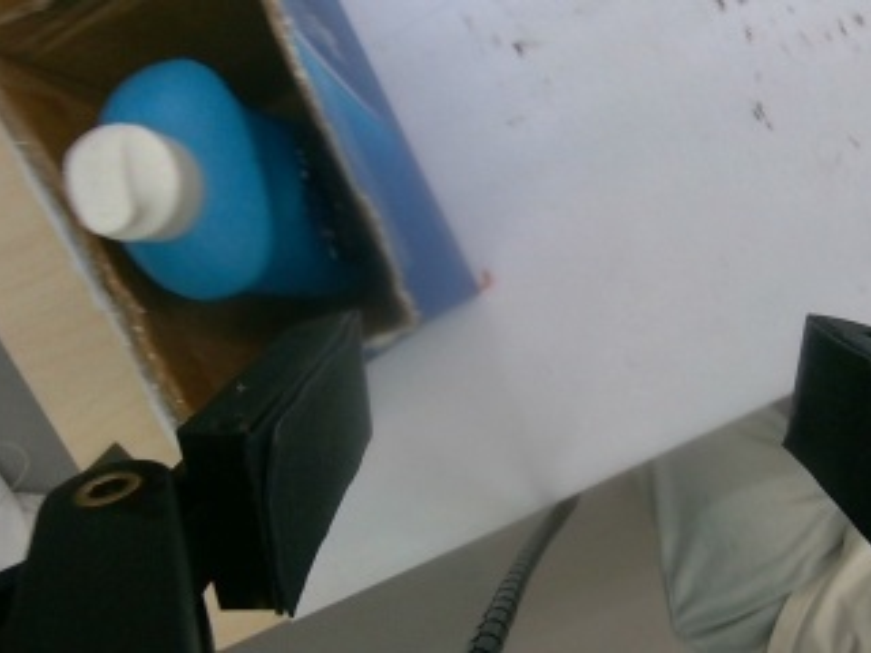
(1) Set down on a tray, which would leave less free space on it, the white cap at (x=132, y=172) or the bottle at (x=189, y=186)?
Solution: The bottle
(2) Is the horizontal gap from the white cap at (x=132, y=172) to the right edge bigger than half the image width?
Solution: Yes
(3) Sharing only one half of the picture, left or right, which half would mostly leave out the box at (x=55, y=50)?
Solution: Right
